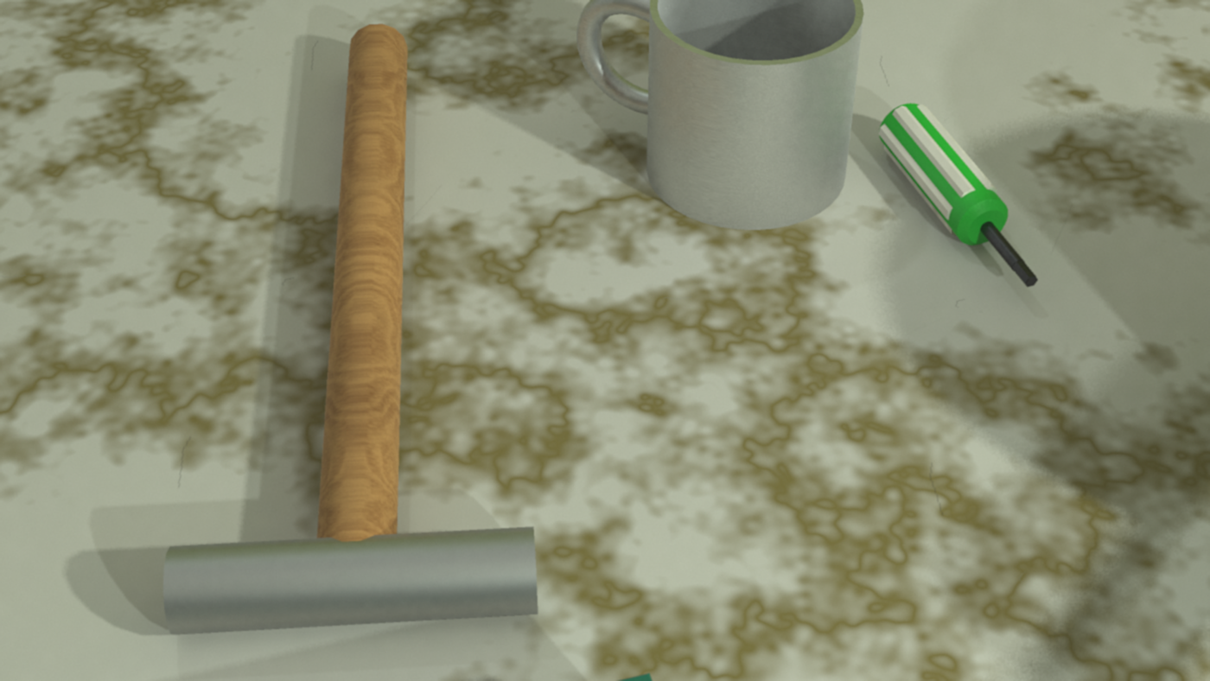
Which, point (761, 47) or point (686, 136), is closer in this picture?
point (686, 136)

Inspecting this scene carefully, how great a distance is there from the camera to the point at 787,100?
645mm

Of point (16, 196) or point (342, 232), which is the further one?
point (16, 196)

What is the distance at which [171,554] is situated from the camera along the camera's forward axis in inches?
20.63

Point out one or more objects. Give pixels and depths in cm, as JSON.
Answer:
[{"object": "mug", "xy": [739, 111], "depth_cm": 64.8}]

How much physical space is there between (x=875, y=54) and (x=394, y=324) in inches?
11.11

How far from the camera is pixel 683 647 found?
53.1 centimetres

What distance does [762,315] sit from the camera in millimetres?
646

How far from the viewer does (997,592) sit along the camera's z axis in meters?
0.55

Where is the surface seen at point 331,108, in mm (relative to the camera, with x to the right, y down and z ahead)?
(-116, -99, 746)

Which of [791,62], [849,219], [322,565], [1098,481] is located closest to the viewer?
[322,565]

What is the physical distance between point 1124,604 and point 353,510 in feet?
0.79

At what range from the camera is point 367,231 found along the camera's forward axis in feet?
2.11

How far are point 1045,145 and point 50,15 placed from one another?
0.45 meters

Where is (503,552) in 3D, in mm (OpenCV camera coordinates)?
(-30, 63, 525)

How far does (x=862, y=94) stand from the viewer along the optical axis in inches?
29.68

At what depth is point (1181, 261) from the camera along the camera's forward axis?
669 mm

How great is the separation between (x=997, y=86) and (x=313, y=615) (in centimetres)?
39.8
